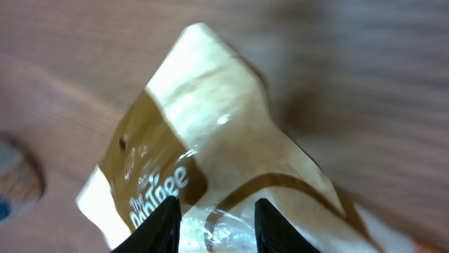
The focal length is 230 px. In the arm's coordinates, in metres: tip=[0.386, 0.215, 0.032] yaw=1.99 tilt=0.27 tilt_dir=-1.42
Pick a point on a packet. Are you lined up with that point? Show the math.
Packet: pixel (200, 148)
Where the gripper would land: (236, 172)
Error right in the picture ~ -0.020 m
Error up in the picture ~ 0.011 m
Picture right, in the arm's axes = (cos(yaw), sin(yaw)) = (cos(1.99), sin(1.99)) = (-0.407, 0.913)
Picture up, in the arm's axes = (-sin(yaw), cos(yaw)) = (-0.913, -0.407)
Move = error right * picture right + error up * picture up = -0.020 * (-0.407, 0.913) + 0.011 * (-0.913, -0.407) = (-0.002, -0.023) m
New position = tip + move = (0.386, 0.215) + (-0.002, -0.023) = (0.384, 0.192) m
Length of the move = sqrt((-0.002)**2 + (-0.023)**2) = 0.023 m
Lined up (within 0.02 m)? 0.023 >= 0.02, so no
